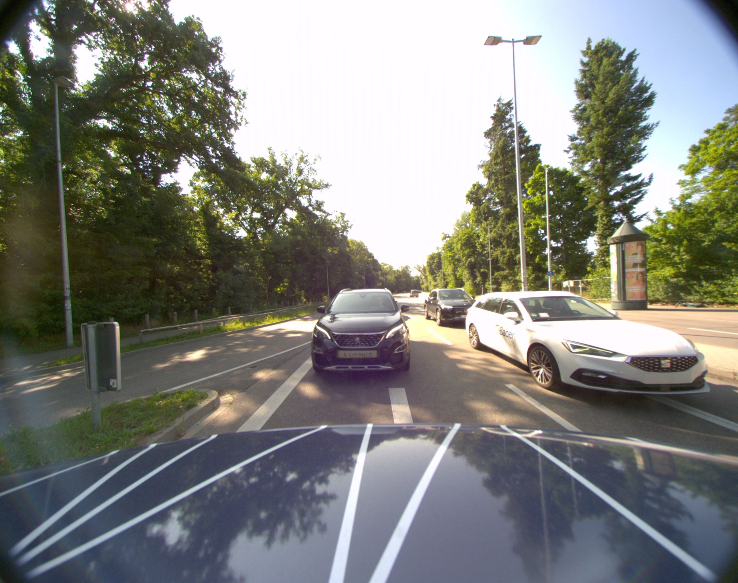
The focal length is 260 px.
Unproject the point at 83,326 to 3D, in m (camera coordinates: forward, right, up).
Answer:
(12.17, -13.47, -1.51)

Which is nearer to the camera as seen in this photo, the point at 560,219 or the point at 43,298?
the point at 43,298

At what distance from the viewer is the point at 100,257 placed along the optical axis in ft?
43.3

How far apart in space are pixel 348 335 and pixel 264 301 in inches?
967

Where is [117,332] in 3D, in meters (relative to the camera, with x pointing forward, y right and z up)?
(12.94, -12.62, -1.93)

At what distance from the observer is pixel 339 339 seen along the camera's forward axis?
4.21m

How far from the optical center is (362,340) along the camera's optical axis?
412cm

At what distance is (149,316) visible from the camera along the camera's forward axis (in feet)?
50.3

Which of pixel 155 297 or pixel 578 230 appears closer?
pixel 155 297

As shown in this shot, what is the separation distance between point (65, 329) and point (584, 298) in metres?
34.7

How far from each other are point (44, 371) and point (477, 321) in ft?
36.9

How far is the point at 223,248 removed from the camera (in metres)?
22.0

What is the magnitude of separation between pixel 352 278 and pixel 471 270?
79.5ft

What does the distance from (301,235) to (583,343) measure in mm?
32920

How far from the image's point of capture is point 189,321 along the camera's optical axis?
1733 centimetres

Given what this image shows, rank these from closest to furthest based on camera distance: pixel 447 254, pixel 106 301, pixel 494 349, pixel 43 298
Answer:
pixel 494 349
pixel 43 298
pixel 106 301
pixel 447 254

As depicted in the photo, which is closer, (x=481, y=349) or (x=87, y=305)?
(x=481, y=349)

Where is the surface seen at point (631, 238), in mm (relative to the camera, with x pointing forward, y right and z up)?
(14845, 14949, 3216)

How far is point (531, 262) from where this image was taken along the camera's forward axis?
3518cm

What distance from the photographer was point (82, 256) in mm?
11372

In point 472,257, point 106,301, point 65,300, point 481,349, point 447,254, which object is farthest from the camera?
point 447,254

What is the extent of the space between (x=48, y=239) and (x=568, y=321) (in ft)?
68.2

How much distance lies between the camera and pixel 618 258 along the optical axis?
1536 cm
